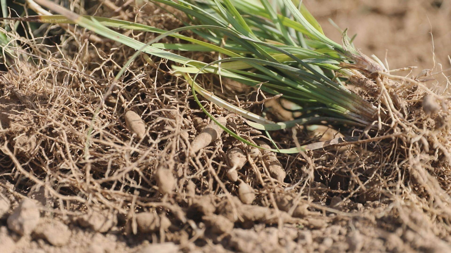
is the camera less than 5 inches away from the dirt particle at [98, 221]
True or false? False
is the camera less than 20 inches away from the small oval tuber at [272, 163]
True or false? True
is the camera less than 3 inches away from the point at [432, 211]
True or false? False
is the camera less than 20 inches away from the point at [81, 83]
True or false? True
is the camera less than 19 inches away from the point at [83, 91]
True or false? True
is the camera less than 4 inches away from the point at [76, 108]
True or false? False
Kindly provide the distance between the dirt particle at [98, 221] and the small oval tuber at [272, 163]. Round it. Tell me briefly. Just about 3 inches.
